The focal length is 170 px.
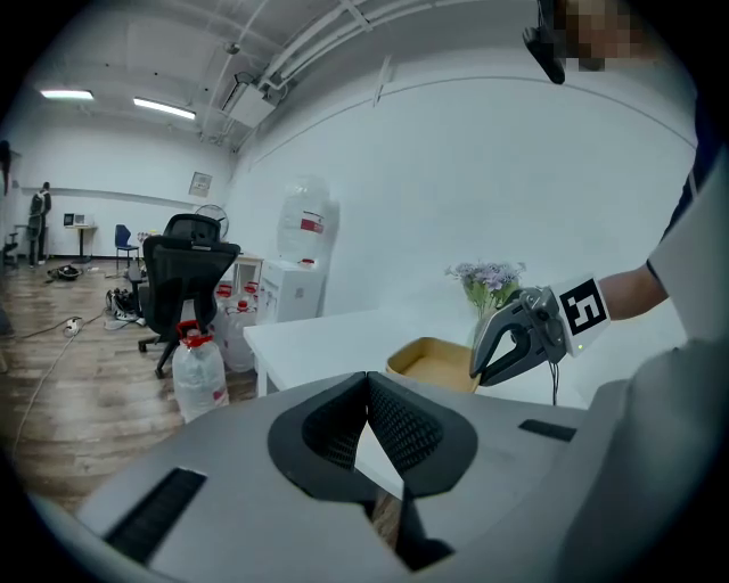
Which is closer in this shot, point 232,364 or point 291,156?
point 232,364

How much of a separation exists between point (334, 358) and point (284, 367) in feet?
0.350

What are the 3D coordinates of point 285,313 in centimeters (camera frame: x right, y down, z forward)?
(-44.2, 13.0, 90.6)

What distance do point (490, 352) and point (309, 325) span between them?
0.426m

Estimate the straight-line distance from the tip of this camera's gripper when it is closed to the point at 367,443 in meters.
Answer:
0.158

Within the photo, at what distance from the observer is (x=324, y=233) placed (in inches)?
41.36

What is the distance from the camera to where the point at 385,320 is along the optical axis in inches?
26.79

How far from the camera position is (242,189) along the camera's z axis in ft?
8.159

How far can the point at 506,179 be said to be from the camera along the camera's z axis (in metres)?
0.495

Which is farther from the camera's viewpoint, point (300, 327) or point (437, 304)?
point (437, 304)

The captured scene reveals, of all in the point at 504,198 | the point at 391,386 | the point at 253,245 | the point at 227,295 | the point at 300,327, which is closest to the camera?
the point at 391,386

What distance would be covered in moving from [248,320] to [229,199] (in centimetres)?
379.1

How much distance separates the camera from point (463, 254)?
61.5cm

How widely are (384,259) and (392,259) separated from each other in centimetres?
4.3

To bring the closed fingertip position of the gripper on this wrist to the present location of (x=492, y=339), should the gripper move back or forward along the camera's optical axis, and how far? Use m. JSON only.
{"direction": "forward", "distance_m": 0.076}

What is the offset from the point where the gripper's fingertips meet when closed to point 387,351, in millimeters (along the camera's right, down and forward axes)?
(53, 106, 322)

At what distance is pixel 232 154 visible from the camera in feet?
9.867

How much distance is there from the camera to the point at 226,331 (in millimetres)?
1025

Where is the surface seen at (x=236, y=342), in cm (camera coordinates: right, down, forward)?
(-92.5, 37.5, 105.0)

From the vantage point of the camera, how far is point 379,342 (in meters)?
0.477

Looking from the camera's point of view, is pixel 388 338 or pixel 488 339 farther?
pixel 388 338

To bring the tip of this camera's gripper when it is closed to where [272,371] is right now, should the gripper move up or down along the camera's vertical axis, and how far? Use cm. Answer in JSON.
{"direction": "down", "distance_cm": 8.7}

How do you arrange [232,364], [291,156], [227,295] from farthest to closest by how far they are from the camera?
[291,156]
[227,295]
[232,364]

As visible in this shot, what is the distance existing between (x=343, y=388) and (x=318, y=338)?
0.347 metres

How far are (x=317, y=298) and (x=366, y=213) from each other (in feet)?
1.946

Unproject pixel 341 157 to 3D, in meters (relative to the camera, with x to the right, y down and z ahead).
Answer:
(-0.163, -0.927, 1.022)

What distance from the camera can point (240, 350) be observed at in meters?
1.075
